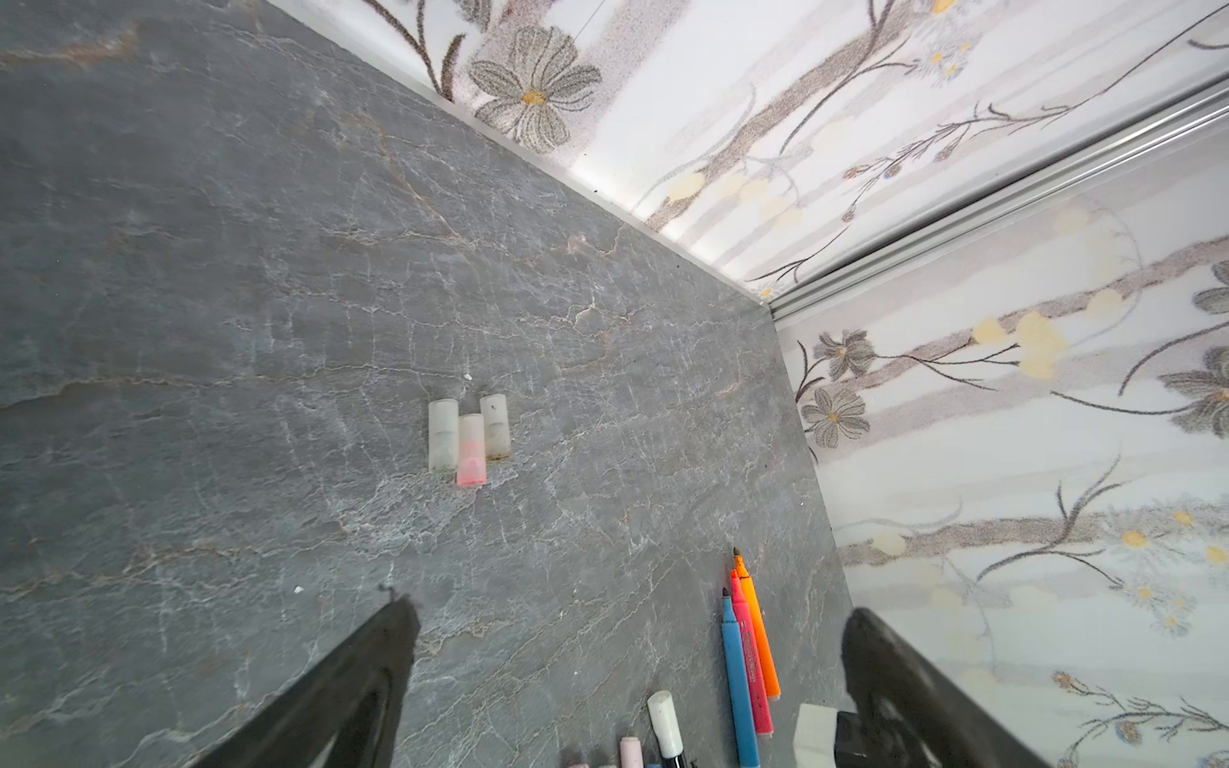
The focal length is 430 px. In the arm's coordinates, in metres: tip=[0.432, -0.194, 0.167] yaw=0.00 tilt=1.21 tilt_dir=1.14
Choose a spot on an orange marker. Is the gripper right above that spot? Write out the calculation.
Orange marker: at (740, 566)
Spot straight below the gripper: (355, 645)
Error right in the picture ≈ 0.319 m
Error up in the picture ≈ 0.064 m
Picture right, in the arm's axes = (cos(yaw), sin(yaw)) = (cos(0.00), sin(0.00)) = (1.000, 0.000)
Picture up, in the arm's axes = (-sin(yaw), cos(yaw)) = (0.000, 1.000)
Move = error right · picture right + error up · picture up = 0.319 · (1.000, 0.000) + 0.064 · (0.000, 1.000) = (0.319, 0.064) m
New position = tip + move = (0.432, -0.194) + (0.319, 0.064) = (0.751, -0.130) m
Distance to move = √(0.319² + 0.064²) = 0.325 m
Lined up (within 0.02 m)? 0.325 ≥ 0.02, so no
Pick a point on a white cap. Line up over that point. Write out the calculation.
White cap: at (663, 715)
Spot straight below the gripper: (355, 645)
Error right in the picture ≈ 0.194 m
Error up in the picture ≈ -0.036 m
Picture right, in the arm's axes = (cos(yaw), sin(yaw)) = (cos(0.00), sin(0.00)) = (1.000, 0.000)
Picture up, in the arm's axes = (-sin(yaw), cos(yaw)) = (0.000, 1.000)
Move = error right · picture right + error up · picture up = 0.194 · (1.000, 0.000) + (-0.036) · (0.000, 1.000) = (0.194, -0.036) m
New position = tip + move = (0.432, -0.194) + (0.194, -0.036) = (0.626, -0.230) m
Distance to move = √(0.194² + (-0.036)²) = 0.197 m
Lined up before moving (within 0.02 m)? 0.197 ≥ 0.02, so no
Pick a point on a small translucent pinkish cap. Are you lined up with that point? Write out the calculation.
Small translucent pinkish cap: at (471, 462)
Spot straight below the gripper: (355, 645)
Error right in the picture ≈ 0.030 m
Error up in the picture ≈ 0.080 m
Picture right, in the arm's axes = (cos(yaw), sin(yaw)) = (cos(0.00), sin(0.00)) = (1.000, 0.000)
Picture up, in the arm's axes = (-sin(yaw), cos(yaw)) = (0.000, 1.000)
Move = error right · picture right + error up · picture up = 0.030 · (1.000, 0.000) + 0.080 · (0.000, 1.000) = (0.030, 0.080) m
New position = tip + move = (0.432, -0.194) + (0.030, 0.080) = (0.462, -0.114) m
Distance to move = √(0.030² + 0.080²) = 0.085 m
Lined up (within 0.02 m)? 0.085 ≥ 0.02, so no
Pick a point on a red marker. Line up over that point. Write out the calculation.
Red marker: at (762, 713)
Spot straight below the gripper: (355, 645)
Error right in the picture ≈ 0.323 m
Error up in the picture ≈ -0.043 m
Picture right, in the arm's axes = (cos(yaw), sin(yaw)) = (cos(0.00), sin(0.00)) = (1.000, 0.000)
Picture up, in the arm's axes = (-sin(yaw), cos(yaw)) = (0.000, 1.000)
Move = error right · picture right + error up · picture up = 0.323 · (1.000, 0.000) + (-0.043) · (0.000, 1.000) = (0.323, -0.043) m
New position = tip + move = (0.432, -0.194) + (0.323, -0.043) = (0.755, -0.237) m
Distance to move = √(0.323² + (-0.043)²) = 0.326 m
Lined up before moving (within 0.02 m)? 0.326 ≥ 0.02, so no
